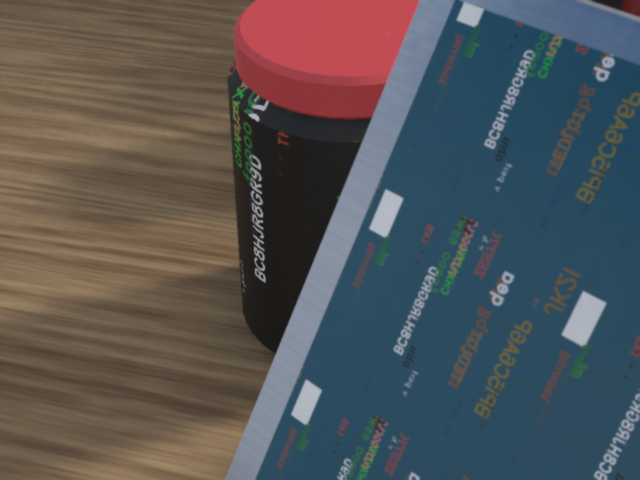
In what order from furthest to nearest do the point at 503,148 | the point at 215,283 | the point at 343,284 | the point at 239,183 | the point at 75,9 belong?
the point at 75,9, the point at 215,283, the point at 239,183, the point at 343,284, the point at 503,148

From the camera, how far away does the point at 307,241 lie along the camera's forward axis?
29.9 cm

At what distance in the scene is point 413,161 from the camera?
0.207 meters

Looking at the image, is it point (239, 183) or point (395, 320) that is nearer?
point (395, 320)

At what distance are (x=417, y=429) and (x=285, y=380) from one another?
39mm

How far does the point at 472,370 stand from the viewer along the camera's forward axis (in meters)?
0.198

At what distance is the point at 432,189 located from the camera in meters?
0.204

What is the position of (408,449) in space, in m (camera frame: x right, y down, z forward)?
(0.021, 0.049, 0.207)

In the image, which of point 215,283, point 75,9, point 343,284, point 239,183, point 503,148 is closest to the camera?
point 503,148

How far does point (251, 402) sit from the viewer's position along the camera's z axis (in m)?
0.334

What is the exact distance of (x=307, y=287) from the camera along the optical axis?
0.224m

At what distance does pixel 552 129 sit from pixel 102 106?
35.5 centimetres

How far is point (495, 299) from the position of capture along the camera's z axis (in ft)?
0.641

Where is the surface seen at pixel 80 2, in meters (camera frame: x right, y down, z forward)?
(-0.162, -0.161, 0.596)

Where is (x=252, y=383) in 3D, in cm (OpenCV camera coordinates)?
(-2.6, 5.6, 34.1)

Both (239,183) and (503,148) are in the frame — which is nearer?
(503,148)

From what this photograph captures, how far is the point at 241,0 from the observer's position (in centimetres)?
60.1

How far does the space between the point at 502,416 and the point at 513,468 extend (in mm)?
11

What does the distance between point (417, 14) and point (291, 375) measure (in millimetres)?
95

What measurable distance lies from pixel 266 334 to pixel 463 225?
0.516 ft

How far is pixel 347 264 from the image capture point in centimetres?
21.7

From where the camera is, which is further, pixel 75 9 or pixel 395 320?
pixel 75 9
